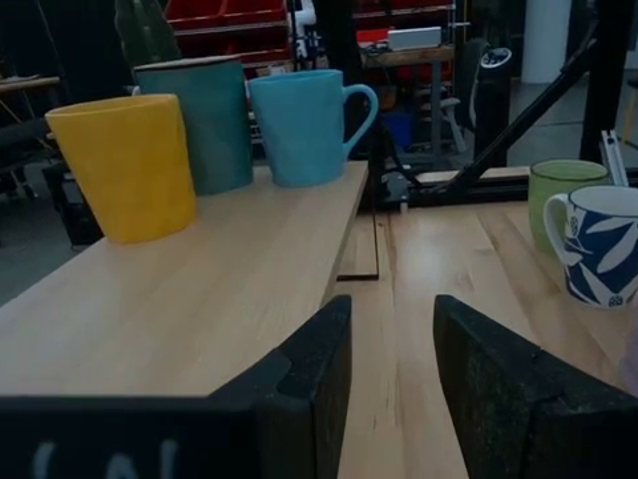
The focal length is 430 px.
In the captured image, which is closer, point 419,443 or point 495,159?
point 419,443

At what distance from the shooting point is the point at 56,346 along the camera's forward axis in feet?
0.687

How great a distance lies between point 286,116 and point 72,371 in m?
0.263

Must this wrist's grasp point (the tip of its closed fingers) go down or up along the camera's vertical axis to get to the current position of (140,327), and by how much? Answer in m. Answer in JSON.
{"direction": "down", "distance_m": 0.023}

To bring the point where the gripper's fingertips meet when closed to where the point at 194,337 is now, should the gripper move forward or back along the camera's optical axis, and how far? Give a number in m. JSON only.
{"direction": "forward", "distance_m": 0.097}

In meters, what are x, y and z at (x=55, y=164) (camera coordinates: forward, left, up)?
(2.889, 1.665, 0.477)

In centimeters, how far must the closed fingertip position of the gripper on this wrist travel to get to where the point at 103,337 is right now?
16.2

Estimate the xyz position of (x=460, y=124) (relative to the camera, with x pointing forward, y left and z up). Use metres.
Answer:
(2.721, -0.921, 0.747)

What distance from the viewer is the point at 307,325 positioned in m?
0.087

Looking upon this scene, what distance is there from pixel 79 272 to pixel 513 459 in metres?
0.285

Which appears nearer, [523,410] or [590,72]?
[523,410]

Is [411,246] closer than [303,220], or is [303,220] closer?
[303,220]

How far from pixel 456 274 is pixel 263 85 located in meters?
0.304

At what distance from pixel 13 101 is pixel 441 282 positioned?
414.3 cm

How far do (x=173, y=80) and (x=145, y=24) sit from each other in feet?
0.846

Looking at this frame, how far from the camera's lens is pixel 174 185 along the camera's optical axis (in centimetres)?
33.3

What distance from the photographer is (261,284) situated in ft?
0.801

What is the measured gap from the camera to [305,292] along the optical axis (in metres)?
0.232

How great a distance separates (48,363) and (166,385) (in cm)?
6.2

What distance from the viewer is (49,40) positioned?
11.391ft

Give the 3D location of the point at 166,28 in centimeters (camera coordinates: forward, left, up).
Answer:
(58.4, 19.8, 27.6)

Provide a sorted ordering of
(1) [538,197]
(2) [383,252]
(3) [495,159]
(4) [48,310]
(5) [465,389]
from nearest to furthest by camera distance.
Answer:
(5) [465,389]
(4) [48,310]
(1) [538,197]
(2) [383,252]
(3) [495,159]

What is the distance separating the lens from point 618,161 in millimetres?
595

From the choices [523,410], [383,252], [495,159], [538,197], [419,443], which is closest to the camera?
[523,410]

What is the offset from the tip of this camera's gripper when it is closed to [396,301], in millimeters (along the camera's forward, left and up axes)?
(365, -66, -49)

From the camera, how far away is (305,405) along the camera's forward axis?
0.058m

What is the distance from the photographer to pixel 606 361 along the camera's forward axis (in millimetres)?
348
